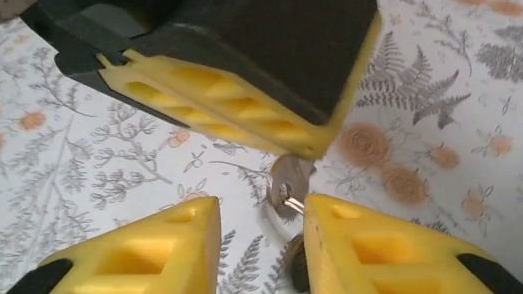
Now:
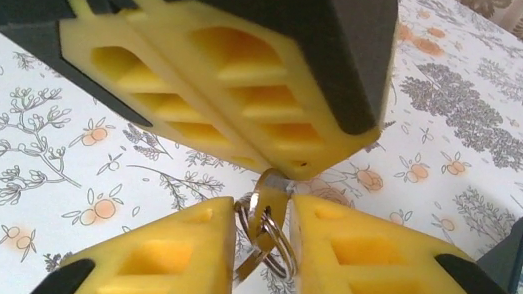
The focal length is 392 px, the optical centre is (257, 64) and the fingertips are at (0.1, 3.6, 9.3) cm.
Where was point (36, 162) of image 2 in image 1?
[134, 165]
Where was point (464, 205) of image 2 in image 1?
out of view
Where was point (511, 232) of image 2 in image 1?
out of view
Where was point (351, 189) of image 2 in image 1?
[425, 168]
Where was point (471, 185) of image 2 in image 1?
out of view
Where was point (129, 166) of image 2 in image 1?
[210, 162]
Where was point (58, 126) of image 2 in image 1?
[148, 132]
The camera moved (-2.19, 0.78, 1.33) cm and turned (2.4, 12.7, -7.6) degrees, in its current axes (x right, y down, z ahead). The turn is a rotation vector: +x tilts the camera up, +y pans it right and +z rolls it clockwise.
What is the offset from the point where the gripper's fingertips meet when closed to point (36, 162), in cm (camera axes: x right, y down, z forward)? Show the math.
In image 1: (134, 165)
Lens distortion: small, but the point shifts too little to triangulate reliably
Depth by eye ~ 24.7 cm
Right of the camera ~ -14.1 cm
Down from the camera ~ 6.2 cm
Offset = (right, down, depth) - fingertips = (-14.1, 6.2, 24.7) - (0.1, 3.6, 9.3) = (-14.2, 2.6, 15.4) cm
Between the fingers? no
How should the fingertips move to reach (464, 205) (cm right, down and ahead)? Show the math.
In image 1: out of view, so can't triangulate
Depth by eye ~ 28.0 cm
Right of the camera ~ 15.0 cm
Down from the camera ~ 10.2 cm
Offset = (right, down, depth) - fingertips = (15.0, 10.2, 28.0) - (0.1, 3.6, 9.3) = (14.9, 6.6, 18.7) cm
Between the fingers? no
